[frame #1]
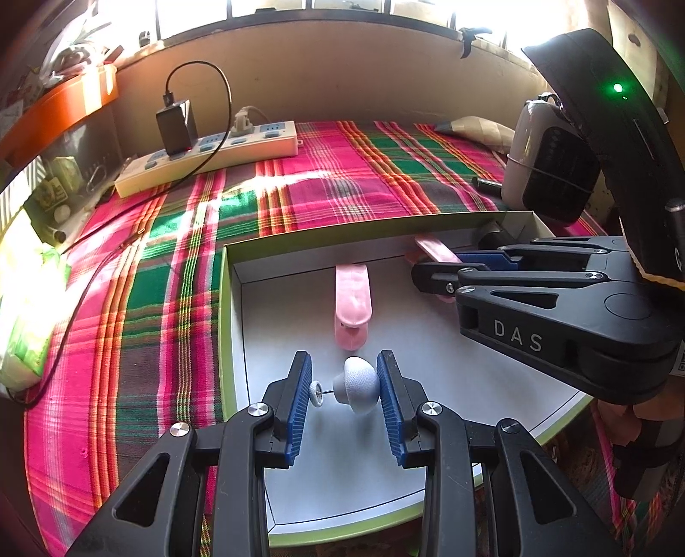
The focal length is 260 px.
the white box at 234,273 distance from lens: 15 cm
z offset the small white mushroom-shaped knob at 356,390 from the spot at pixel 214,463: 4 cm
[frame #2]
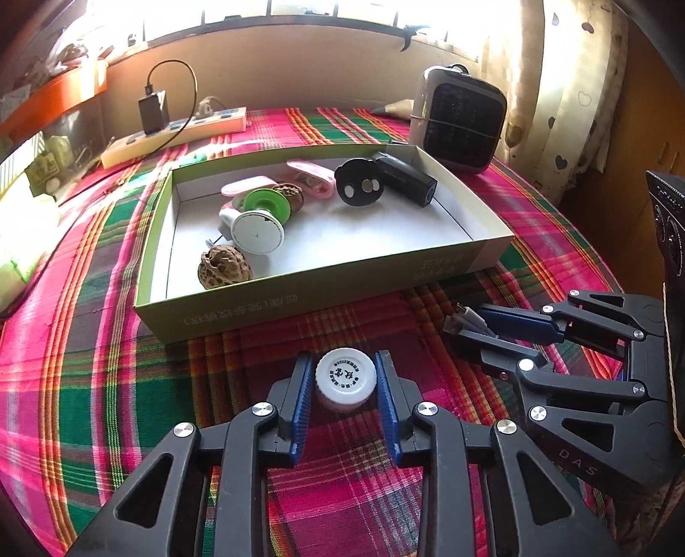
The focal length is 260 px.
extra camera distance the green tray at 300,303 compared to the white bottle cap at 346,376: 3 cm
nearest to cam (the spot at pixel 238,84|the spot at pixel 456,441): the spot at pixel 456,441
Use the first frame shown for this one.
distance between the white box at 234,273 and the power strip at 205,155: 21 cm
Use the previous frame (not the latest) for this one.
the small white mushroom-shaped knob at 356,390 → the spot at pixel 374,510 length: 6 cm
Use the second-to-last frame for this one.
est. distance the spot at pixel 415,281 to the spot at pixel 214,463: 14 cm
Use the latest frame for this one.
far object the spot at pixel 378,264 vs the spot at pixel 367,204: the spot at pixel 367,204
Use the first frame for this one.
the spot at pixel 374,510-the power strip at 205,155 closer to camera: the spot at pixel 374,510
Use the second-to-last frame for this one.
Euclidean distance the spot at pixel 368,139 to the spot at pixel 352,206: 18 cm
